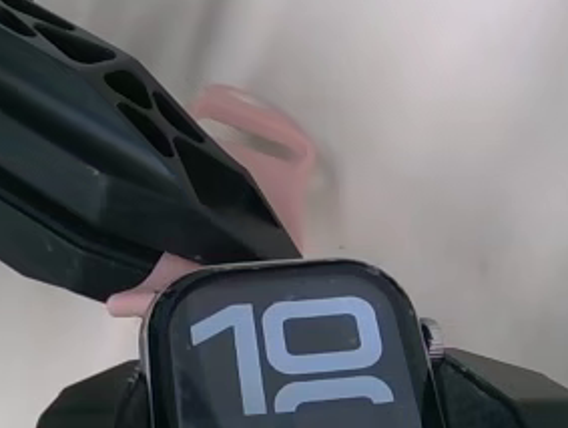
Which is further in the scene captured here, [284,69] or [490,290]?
[284,69]

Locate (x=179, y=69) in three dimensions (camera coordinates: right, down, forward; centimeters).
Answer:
(-2.7, -3.7, 20.8)

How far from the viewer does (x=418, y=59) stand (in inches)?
6.79

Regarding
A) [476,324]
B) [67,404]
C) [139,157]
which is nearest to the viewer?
[67,404]

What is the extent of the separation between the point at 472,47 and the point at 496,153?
23 mm

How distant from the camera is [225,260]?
10.9 cm

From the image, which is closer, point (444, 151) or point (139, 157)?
point (139, 157)

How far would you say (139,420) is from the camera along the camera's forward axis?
0.09 metres

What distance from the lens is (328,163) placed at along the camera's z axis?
0.18 m

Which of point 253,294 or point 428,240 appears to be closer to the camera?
point 253,294

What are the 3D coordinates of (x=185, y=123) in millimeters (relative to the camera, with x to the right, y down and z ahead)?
(-14, -12, 112)

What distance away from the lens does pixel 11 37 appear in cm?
10.4

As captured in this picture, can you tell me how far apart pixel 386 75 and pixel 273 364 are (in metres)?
0.10

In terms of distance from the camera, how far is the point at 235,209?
10.9 cm

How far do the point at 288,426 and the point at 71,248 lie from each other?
0.125ft

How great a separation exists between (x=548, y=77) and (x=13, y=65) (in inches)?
3.97

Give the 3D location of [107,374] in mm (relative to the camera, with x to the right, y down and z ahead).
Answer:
(-20, 19, 89)

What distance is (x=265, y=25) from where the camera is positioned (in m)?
0.20

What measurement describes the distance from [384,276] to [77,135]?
1.68 inches

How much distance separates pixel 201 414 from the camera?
0.287 feet

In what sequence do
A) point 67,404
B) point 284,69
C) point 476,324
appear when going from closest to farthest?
point 67,404 → point 476,324 → point 284,69

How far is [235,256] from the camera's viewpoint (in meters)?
0.11

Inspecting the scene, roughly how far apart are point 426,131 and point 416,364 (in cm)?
8.3
